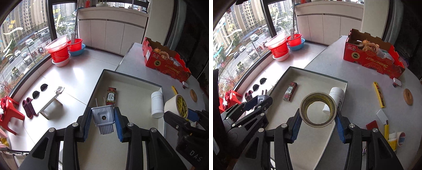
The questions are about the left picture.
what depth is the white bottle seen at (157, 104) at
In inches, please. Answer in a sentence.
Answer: In this image, the depth of the white bottle seen at (157, 104) is roughly 6.8 in.
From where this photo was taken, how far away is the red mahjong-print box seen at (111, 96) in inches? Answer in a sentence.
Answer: Relative to the camera, the red mahjong-print box seen at (111, 96) sits at a depth of 8.3 in.
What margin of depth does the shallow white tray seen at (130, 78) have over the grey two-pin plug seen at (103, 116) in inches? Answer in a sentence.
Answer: The range offset of the shallow white tray seen at (130, 78) beyond the grey two-pin plug seen at (103, 116) is 5.0 in.
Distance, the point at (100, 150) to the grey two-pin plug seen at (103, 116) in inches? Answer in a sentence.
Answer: The distance of the point at (100, 150) from the grey two-pin plug seen at (103, 116) is about 4.1 in.
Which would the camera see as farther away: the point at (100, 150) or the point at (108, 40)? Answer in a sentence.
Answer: Comparing how far the point at (100, 150) and the point at (108, 40) are from the camera, the farther is the point at (108, 40).
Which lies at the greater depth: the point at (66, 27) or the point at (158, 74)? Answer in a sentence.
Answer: Comparing how far the point at (66, 27) and the point at (158, 74) are from the camera, the farther is the point at (66, 27).
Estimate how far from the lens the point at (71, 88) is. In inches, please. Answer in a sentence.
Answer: Along the camera's viewing axis, the point at (71, 88) is 35.5 in out.
